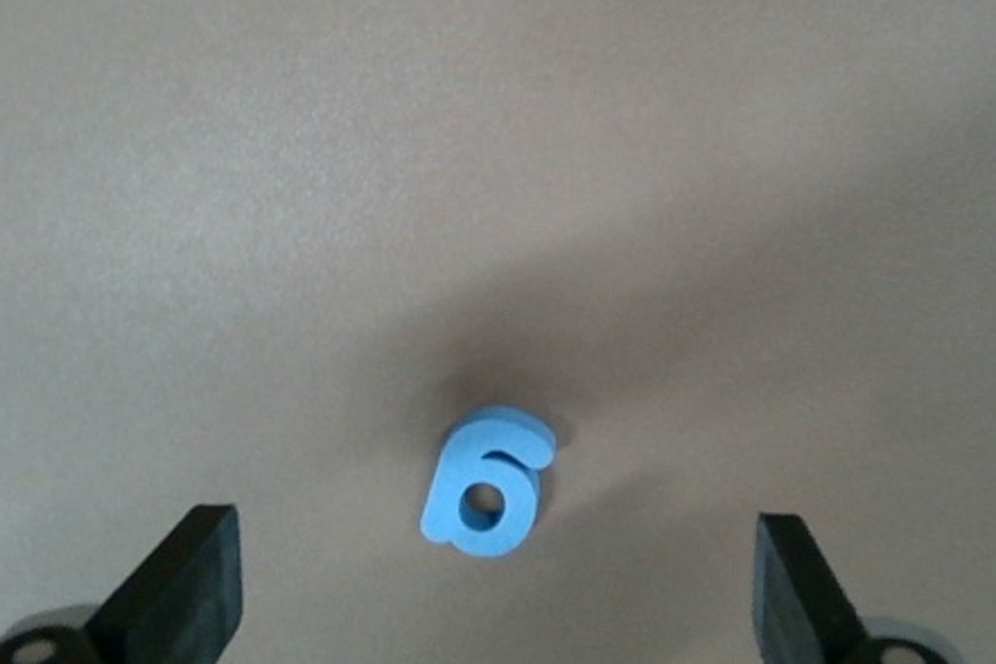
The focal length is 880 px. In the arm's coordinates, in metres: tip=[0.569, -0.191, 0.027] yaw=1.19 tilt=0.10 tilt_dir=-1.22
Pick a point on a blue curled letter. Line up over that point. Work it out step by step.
Blue curled letter: at (498, 446)
Going straight down, the gripper lands at: (515, 491)
Gap right in the picture: about -0.004 m
Gap up in the picture: about 0.010 m
Picture right, in the arm's axes = (cos(yaw), sin(yaw)) = (cos(1.19), sin(1.19)) = (0.372, 0.928)
Picture up, in the arm's axes = (-sin(yaw), cos(yaw)) = (-0.928, 0.372)
Move = gap right * picture right + gap up * picture up = -0.004 * (0.372, 0.928) + 0.010 * (-0.928, 0.372) = (-0.011, 0.000) m
Goal = tip + move = (0.569, -0.191) + (-0.011, 0.000) = (0.558, -0.191) m
Length of the move = sqrt((-0.011)^2 + 0.000^2) = 0.011 m
Lined up to begin with (within 0.02 m)? 0.011 < 0.02, so yes
